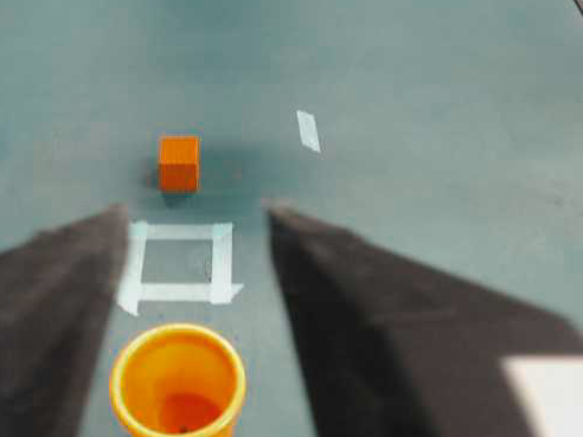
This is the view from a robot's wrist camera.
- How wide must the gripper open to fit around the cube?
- 2.5 cm.
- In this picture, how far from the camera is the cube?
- 47.4 cm.
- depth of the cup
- 37.8 cm.
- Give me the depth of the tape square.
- 44.9 cm.
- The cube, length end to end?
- 3.7 cm.
